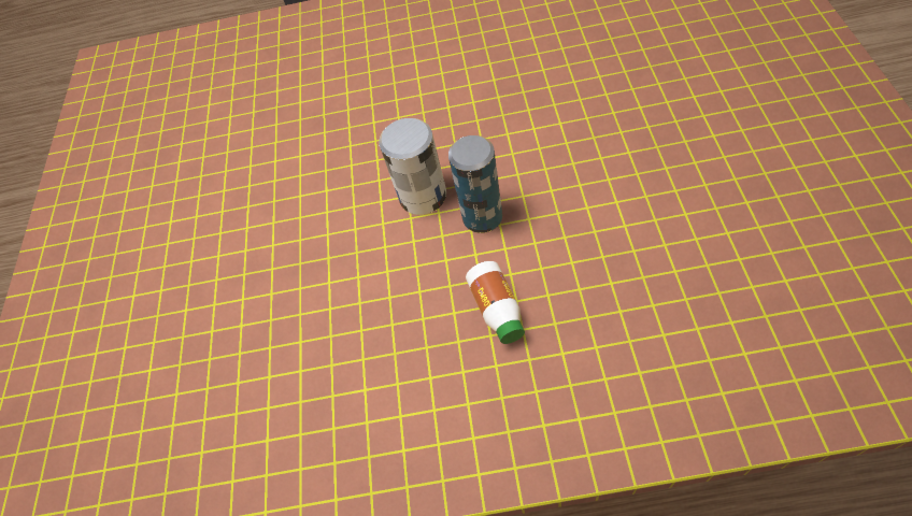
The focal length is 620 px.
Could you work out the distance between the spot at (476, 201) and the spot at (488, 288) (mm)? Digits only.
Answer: 108
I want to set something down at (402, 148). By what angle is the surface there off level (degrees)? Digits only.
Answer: 2
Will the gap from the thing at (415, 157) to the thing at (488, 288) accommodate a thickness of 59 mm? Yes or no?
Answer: yes
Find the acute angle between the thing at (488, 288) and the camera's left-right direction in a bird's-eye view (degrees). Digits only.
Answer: 70
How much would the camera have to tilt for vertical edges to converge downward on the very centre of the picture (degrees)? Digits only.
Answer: 33
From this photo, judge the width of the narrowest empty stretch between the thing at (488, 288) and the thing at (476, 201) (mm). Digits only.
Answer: 64
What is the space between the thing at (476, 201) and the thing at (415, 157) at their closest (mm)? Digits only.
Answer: 32
